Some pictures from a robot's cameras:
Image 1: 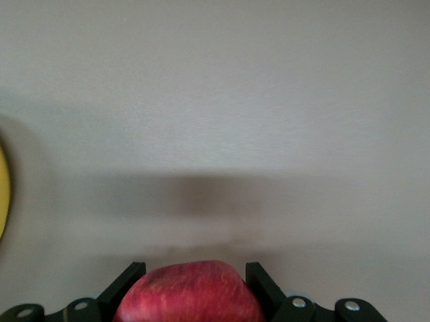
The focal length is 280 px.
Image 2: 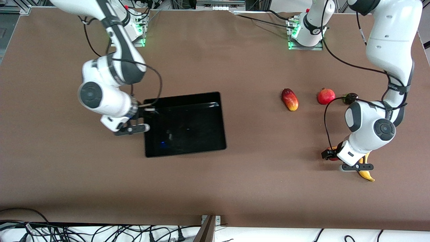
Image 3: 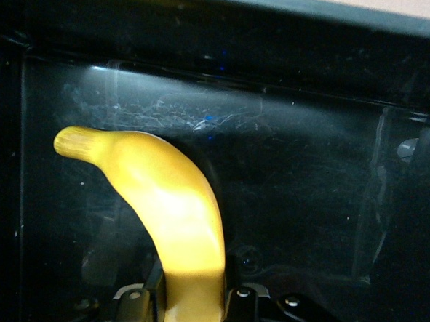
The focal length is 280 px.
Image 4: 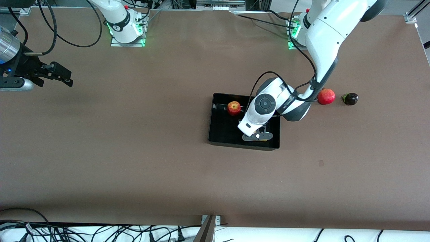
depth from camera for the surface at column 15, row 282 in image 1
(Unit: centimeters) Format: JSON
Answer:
{"answer_cm": 19.6}
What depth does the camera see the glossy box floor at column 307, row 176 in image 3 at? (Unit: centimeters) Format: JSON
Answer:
{"answer_cm": 17.6}
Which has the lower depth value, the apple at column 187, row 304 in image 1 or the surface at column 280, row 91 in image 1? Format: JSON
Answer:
{"answer": "apple at column 187, row 304 in image 1"}
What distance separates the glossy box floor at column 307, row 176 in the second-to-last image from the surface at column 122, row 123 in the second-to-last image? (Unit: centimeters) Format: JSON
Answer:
{"answer_cm": 11.9}
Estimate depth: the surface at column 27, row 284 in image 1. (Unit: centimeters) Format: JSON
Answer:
{"answer_cm": 19.6}
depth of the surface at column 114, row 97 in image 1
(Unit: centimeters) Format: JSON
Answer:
{"answer_cm": 19.4}
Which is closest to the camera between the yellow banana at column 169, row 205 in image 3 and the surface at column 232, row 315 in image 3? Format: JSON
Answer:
{"answer": "surface at column 232, row 315 in image 3"}
